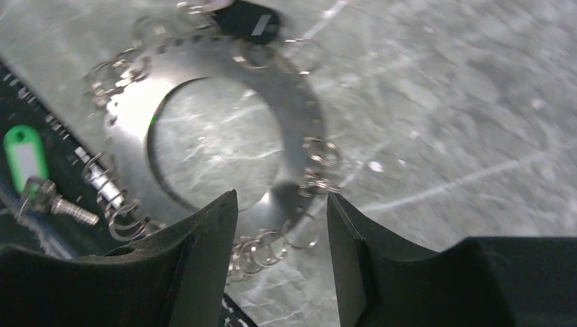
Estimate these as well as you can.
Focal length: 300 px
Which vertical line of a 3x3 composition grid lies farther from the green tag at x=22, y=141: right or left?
Right
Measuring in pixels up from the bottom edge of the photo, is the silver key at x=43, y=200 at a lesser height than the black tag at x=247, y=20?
Yes
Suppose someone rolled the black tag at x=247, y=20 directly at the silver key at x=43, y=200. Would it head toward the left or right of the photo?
Left
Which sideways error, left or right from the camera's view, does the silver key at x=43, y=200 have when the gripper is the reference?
Left
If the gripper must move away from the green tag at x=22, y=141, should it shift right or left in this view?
Right
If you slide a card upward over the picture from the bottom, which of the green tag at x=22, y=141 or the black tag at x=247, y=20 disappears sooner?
The green tag
